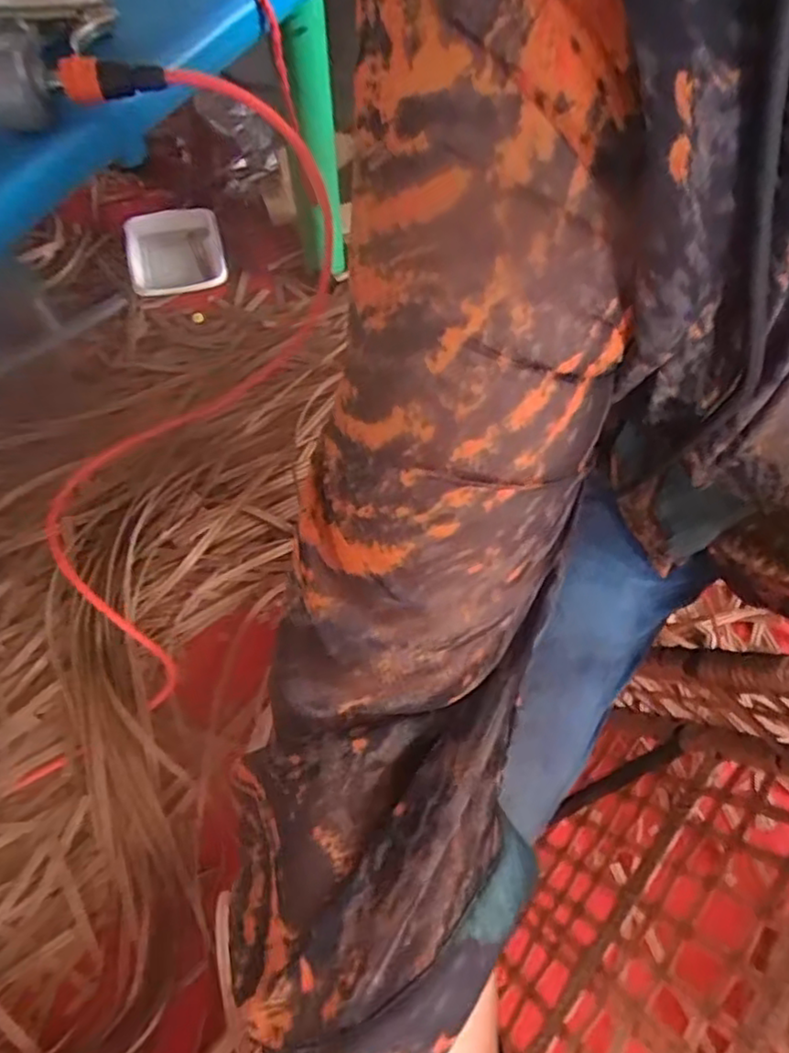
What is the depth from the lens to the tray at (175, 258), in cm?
96.5
